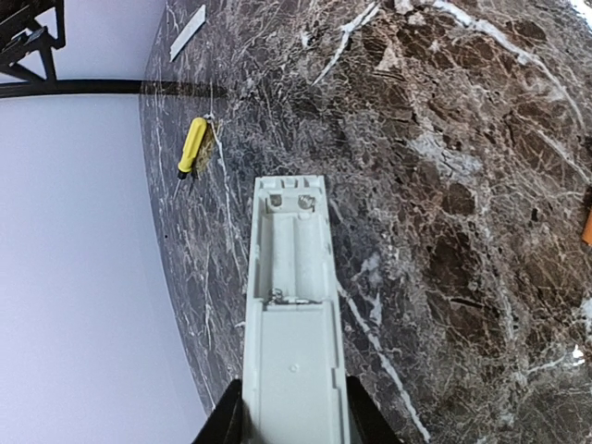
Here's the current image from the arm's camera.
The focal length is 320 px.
Q1. Checking: how far is the spot at pixel 259,398 from the remote control located at 294,305, in cm?
A1. Roughly 3.0cm

Q2. Which of the spot at pixel 190,226 and the spot at pixel 124,386 is at the greater distance from the camera?
A2. The spot at pixel 124,386

Q3. Which is farther out, the spot at pixel 102,302 or the remote control located at 294,305?
A3. The spot at pixel 102,302

Q4. As seen in the photo, which lies farther from the camera: the spot at pixel 268,340 or the spot at pixel 137,243?
A4. The spot at pixel 137,243

Q5. How far back from the lens is the spot at pixel 186,129, in cm?
A5. Roughly 41.6cm

Q6. Could you estimate how far the spot at pixel 259,398 is from the camera, in cm?
A6. Roughly 7.6cm

Q7. Kindly provide the distance between the spot at pixel 268,340 and the spot at pixel 102,302. Answer in cm.
A7. Roughly 60.2cm

Q8. Estimate the true distance between the spot at pixel 186,129 and the spot at pixel 137,243. Answer in cm.
A8. Roughly 33.3cm

